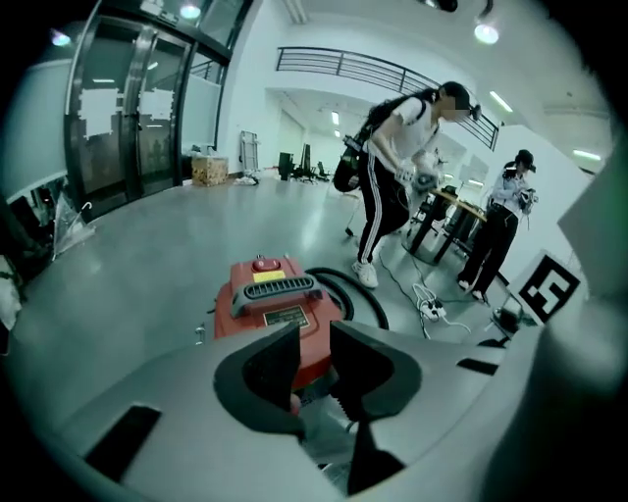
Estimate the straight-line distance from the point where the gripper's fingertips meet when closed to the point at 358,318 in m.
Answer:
0.77

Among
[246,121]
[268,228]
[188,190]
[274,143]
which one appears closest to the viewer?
[268,228]

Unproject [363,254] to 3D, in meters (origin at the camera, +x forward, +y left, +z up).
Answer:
(1.067, -0.363, -0.040)

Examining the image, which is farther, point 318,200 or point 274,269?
point 318,200

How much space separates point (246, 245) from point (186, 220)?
2.523 feet

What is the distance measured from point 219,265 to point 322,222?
1.26 meters

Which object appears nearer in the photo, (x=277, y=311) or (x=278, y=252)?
(x=277, y=311)

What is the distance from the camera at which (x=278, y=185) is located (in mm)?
3079

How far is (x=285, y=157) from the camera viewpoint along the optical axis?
14.451ft

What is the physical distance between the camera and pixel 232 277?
0.865 ft

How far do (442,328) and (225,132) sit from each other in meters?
4.10

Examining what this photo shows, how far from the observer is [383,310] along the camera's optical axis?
83.3cm

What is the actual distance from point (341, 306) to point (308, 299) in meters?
0.62

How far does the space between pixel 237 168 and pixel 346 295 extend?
3.60m

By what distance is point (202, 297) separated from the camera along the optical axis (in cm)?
61.5

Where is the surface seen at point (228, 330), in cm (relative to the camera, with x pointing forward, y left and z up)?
(17.1, 11.9, -11.3)

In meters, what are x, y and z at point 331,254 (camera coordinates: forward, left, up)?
(1.226, -0.138, -0.045)

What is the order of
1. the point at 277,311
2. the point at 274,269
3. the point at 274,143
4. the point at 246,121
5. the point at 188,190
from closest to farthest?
the point at 277,311 → the point at 274,269 → the point at 188,190 → the point at 246,121 → the point at 274,143

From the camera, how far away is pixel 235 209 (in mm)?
1562

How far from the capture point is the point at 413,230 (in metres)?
2.52

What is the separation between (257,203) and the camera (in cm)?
186.8

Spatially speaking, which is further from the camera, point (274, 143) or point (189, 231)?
point (274, 143)

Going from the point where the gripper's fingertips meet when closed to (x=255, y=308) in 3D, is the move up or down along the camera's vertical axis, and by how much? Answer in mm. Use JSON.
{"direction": "down", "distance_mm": 38}

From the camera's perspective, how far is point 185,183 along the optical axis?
2019 millimetres

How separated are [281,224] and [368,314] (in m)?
1.15

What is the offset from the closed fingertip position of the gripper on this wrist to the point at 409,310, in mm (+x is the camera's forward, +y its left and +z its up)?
(753, -638, -364)

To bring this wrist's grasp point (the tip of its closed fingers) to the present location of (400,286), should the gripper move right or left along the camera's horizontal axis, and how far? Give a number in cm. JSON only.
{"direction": "right", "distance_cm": 67.5}
